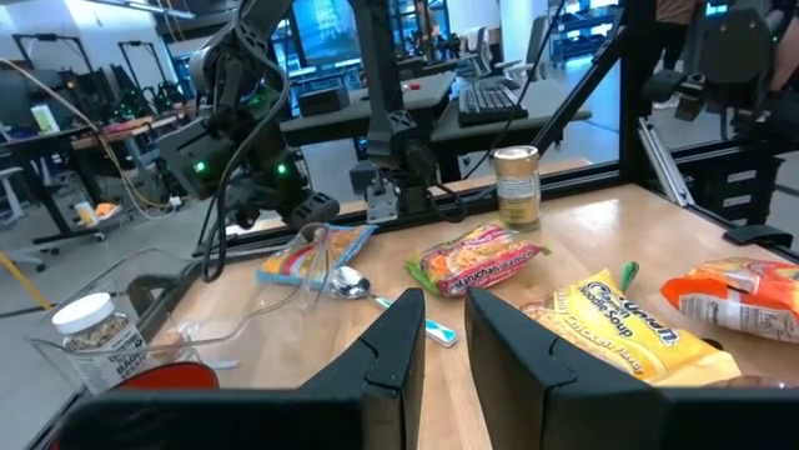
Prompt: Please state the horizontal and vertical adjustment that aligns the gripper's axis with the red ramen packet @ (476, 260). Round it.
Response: Right 3 in / down 5 in.

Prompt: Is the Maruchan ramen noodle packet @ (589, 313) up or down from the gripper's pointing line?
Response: Down.

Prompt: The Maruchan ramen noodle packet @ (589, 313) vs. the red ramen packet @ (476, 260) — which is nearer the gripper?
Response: The Maruchan ramen noodle packet.

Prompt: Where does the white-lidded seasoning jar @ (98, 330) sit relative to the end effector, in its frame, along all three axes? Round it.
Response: Left 11 in / down 6 in / forward 8 in.

